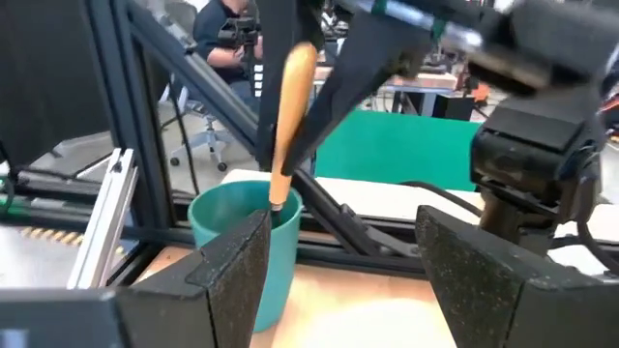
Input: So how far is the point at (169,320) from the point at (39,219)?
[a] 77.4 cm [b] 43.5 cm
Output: [b] 43.5 cm
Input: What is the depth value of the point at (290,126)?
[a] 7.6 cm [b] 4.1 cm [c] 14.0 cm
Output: [c] 14.0 cm
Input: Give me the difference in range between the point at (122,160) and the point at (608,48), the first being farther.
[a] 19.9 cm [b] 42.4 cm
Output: [a] 19.9 cm
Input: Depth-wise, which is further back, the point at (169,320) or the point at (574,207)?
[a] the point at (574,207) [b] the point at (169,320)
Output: [a] the point at (574,207)
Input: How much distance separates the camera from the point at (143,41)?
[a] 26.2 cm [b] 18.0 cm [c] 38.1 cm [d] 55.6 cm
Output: [a] 26.2 cm
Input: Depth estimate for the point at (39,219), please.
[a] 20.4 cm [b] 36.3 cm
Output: [b] 36.3 cm
